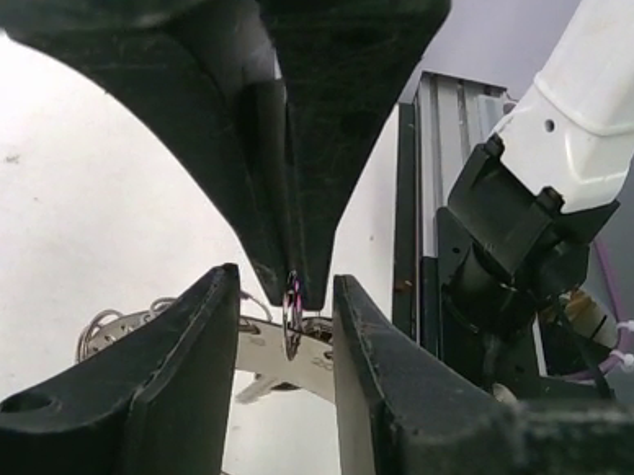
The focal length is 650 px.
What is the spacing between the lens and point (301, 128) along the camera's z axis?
4.35 inches

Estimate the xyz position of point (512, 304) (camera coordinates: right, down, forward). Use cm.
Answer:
(13.3, 4.5, 44.2)

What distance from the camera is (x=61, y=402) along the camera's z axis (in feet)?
0.241

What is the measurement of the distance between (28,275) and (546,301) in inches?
14.10

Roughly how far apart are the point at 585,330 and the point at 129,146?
1.305 ft

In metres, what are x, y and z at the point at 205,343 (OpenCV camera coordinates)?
(-0.018, 0.017, 0.106)

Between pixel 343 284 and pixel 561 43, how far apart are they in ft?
0.828

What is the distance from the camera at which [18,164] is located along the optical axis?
0.511 metres

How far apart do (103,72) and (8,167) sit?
1.549 ft

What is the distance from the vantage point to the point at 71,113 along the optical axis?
1.842 feet

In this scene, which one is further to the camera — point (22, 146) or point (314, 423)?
point (22, 146)

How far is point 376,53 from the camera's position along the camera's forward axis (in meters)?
0.085

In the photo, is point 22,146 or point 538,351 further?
point 22,146

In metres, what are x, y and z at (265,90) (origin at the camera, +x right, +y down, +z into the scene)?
(-0.010, -0.029, 0.126)

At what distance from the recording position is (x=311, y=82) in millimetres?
95

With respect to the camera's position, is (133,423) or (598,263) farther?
(598,263)

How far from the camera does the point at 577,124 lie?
331 millimetres

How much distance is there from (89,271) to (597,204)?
335 mm

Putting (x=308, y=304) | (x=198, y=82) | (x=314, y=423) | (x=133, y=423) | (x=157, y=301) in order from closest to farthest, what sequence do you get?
(x=133, y=423)
(x=198, y=82)
(x=308, y=304)
(x=314, y=423)
(x=157, y=301)

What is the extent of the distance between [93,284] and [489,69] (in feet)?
1.518

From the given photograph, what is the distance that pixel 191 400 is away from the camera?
0.311 feet

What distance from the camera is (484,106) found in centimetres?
67.6

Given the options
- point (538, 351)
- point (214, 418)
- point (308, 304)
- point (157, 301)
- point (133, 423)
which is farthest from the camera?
point (538, 351)
